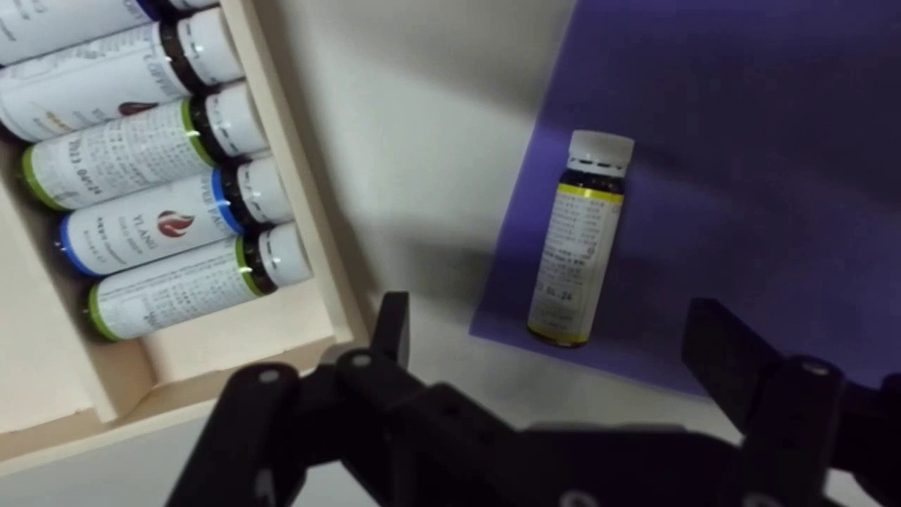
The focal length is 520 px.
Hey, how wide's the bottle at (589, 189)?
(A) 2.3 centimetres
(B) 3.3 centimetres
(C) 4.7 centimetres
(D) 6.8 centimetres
A

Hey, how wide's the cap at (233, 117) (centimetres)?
1.5 centimetres

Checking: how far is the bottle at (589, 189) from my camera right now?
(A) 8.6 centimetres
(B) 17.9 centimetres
B

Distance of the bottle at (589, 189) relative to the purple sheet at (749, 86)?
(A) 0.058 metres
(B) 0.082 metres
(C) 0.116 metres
B

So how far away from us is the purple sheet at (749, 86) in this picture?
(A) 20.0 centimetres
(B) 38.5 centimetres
A

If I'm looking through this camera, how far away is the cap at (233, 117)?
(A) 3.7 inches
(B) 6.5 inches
B

